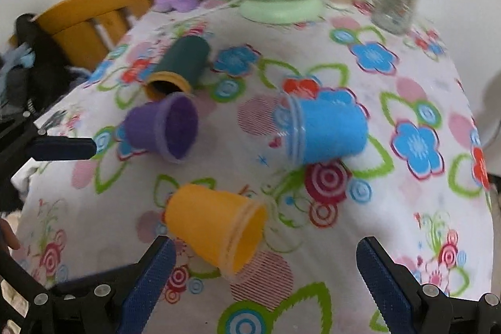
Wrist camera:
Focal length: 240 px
If the photo were mistakenly rotated 180 degrees and then flipped left-to-right, which side of centre would the purple cup at column 163, row 128 be on, left or right? Left.
After spinning the image a half circle, would the purple cup at column 163, row 128 lie right or left of centre? Right.
